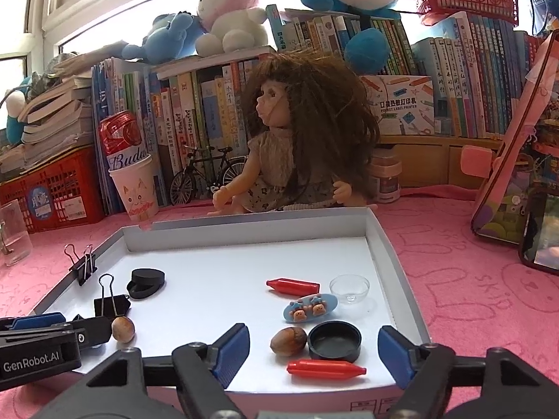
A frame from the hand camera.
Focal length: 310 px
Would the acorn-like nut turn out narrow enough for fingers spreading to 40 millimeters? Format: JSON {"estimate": true}
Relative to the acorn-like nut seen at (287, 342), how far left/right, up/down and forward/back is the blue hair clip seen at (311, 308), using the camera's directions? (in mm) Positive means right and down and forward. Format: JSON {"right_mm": 14, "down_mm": -16, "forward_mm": 32}
